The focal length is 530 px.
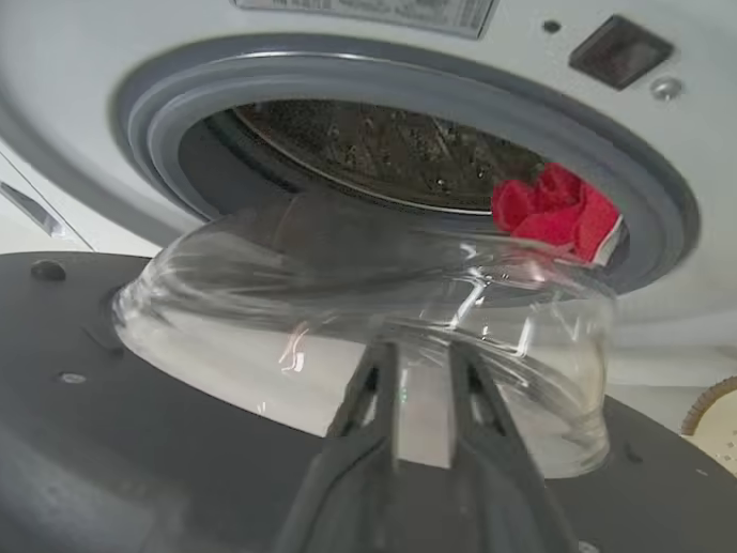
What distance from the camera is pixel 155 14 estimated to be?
19.4 centimetres

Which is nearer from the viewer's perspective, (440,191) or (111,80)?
(111,80)

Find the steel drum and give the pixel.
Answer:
(385,144)

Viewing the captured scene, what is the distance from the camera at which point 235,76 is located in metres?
0.22

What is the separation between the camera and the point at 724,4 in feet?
0.36

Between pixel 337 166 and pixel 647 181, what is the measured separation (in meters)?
0.33

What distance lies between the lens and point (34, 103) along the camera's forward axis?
0.929ft

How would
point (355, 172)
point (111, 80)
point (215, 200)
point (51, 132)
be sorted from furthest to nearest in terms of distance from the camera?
point (355, 172) → point (215, 200) → point (51, 132) → point (111, 80)

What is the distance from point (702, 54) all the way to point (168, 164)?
280mm

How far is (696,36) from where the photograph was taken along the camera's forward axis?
141 mm

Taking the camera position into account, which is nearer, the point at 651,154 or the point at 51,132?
the point at 651,154

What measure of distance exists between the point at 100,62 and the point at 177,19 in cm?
6.0

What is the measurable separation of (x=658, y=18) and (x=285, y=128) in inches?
14.52

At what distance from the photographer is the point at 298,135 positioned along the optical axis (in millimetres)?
487

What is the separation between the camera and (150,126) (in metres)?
0.28

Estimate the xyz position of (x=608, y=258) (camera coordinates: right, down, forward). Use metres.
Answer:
(0.160, -0.012, 0.340)

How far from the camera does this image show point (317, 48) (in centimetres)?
19.4

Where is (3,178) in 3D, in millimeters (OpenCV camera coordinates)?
(-264, -71, 400)
